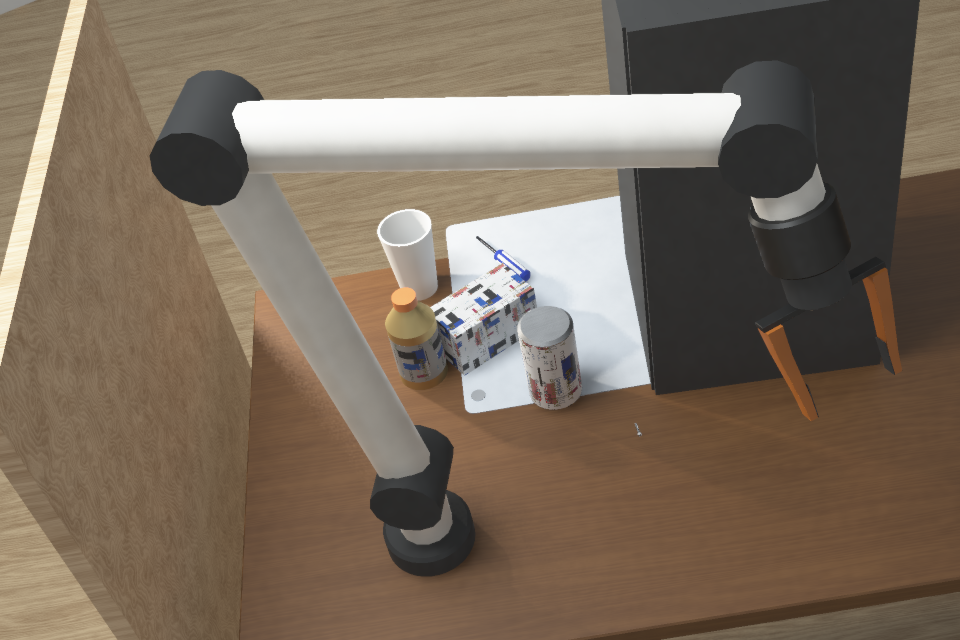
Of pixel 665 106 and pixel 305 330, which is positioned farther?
pixel 305 330

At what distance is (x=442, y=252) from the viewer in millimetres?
3011

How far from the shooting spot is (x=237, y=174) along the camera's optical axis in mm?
1028

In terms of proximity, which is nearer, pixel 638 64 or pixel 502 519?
pixel 638 64

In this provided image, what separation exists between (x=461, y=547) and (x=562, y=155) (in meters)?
0.55

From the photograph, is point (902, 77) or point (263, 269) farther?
point (902, 77)

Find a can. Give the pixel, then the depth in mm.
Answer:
(550,357), 1488 mm

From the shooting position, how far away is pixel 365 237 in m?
3.09

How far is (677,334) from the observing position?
4.850 feet

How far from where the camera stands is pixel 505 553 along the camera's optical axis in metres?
1.43

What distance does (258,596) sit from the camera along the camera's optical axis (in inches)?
56.60

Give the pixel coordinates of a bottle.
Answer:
(415, 341)

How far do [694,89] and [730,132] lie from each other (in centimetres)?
23.7

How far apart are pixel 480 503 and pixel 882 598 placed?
45.2cm

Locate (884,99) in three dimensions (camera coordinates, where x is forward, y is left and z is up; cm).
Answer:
(125.5, -39.8, 21.7)

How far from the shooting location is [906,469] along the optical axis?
1.43 m

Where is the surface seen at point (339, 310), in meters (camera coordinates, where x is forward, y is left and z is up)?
(1.184, 0.130, 0.009)

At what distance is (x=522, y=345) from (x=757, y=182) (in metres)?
0.52

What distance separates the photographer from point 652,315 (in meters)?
1.45
